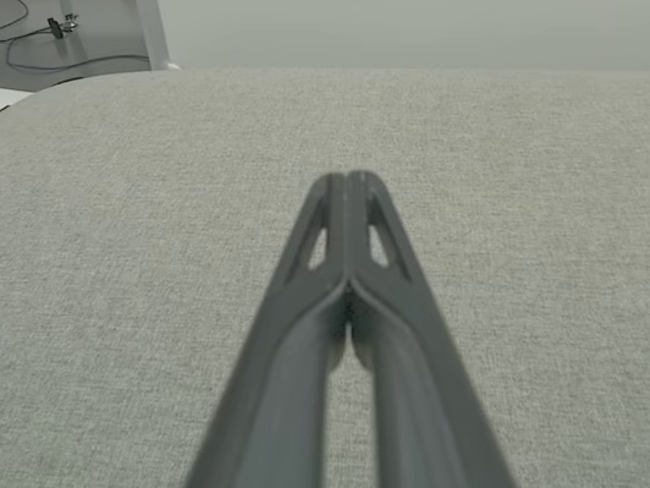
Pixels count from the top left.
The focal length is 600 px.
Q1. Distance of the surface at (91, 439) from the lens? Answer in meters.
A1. 0.241 meters

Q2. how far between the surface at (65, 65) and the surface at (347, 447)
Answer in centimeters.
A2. 141.8 centimeters

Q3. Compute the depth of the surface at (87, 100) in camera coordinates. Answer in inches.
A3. 18.1 inches

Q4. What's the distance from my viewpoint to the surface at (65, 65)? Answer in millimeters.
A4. 1392 millimeters

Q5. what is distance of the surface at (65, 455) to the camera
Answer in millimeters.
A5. 238 millimeters

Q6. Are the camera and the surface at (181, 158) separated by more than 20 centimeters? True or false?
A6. True

